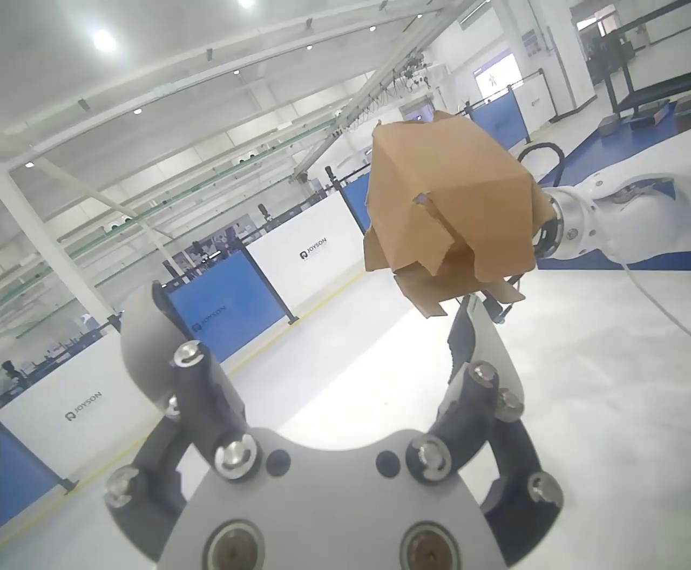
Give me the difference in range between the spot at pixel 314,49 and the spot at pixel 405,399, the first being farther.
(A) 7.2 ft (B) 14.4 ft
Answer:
B
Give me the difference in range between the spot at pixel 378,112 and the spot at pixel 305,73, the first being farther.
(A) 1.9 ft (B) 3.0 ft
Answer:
B
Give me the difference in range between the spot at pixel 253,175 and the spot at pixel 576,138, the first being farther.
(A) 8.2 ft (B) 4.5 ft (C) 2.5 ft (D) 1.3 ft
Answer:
A
